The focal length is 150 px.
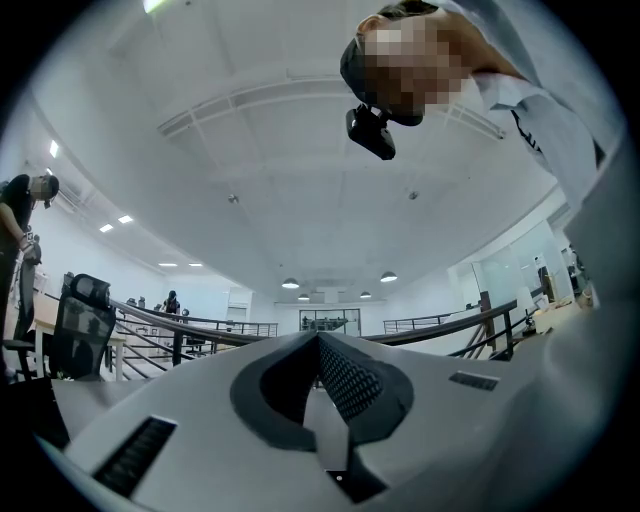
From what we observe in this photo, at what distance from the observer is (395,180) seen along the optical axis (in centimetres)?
269.9

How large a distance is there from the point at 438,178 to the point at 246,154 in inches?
147.40

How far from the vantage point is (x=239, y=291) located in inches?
208.55

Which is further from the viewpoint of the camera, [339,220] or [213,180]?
[339,220]

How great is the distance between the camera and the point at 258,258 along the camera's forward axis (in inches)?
195.17

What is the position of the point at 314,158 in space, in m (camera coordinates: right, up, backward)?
(-0.099, 1.664, -2.329)

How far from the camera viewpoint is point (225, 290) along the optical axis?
5.061 m

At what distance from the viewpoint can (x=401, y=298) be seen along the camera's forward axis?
6160 mm

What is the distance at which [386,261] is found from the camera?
19.531ft

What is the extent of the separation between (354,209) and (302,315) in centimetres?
541.9

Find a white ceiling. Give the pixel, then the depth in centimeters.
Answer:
[301,151], 219.4 centimeters

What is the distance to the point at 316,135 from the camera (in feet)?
6.393

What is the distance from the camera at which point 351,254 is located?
5469mm

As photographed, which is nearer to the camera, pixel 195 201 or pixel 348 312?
pixel 195 201

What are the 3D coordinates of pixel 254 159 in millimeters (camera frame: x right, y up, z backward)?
(-1137, 1664, -2239)

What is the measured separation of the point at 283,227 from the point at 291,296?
4135 mm

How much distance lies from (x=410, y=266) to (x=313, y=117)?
5445mm
